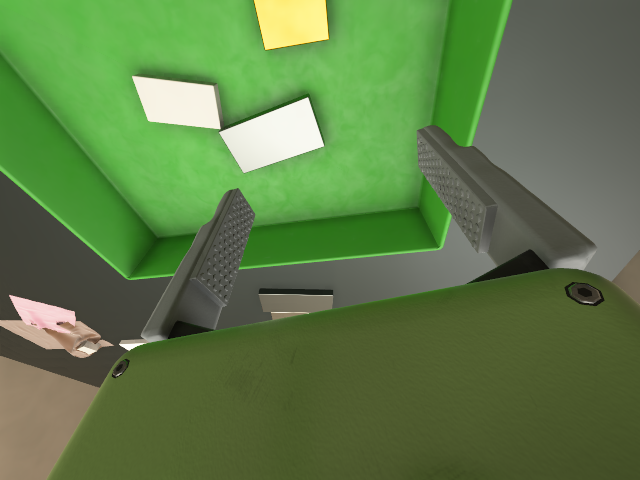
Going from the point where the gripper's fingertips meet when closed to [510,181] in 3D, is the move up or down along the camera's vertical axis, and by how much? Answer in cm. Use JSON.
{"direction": "down", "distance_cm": 1.8}

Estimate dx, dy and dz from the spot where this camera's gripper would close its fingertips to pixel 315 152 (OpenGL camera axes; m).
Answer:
(-0.013, 0.144, -0.349)

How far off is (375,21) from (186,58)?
0.992 feet

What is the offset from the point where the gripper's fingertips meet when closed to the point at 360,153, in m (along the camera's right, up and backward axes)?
(0.080, 0.142, -0.350)

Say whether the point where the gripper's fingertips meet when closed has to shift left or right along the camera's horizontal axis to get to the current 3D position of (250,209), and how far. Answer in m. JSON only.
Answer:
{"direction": "left", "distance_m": 0.048}

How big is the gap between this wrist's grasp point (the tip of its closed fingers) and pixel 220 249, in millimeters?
71

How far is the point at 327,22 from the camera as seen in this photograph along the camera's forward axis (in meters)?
0.34

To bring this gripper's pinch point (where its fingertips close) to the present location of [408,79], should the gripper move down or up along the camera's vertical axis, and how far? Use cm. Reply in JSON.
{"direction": "up", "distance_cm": 23.5}

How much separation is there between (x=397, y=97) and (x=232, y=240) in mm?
431

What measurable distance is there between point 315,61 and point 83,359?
186.4 centimetres

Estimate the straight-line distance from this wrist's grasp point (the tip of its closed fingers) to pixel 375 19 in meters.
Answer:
0.37

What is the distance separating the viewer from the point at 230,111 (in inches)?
17.29

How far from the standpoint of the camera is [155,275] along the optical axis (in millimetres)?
554

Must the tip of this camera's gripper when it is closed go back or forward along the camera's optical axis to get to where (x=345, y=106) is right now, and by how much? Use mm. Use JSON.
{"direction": "forward", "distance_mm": 290}

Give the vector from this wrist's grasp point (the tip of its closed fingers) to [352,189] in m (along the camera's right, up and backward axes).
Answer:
(0.072, 0.080, -0.409)

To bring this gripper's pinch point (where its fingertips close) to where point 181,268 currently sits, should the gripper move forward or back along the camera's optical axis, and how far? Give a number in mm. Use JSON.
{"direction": "back", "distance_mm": 40}

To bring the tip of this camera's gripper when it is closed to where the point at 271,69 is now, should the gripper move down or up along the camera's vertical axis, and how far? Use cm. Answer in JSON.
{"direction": "up", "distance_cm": 24.6}

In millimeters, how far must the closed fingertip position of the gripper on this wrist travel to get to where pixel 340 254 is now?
376

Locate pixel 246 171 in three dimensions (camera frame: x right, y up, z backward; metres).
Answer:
(-0.153, 0.142, -0.494)

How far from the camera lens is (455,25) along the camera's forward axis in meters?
0.33
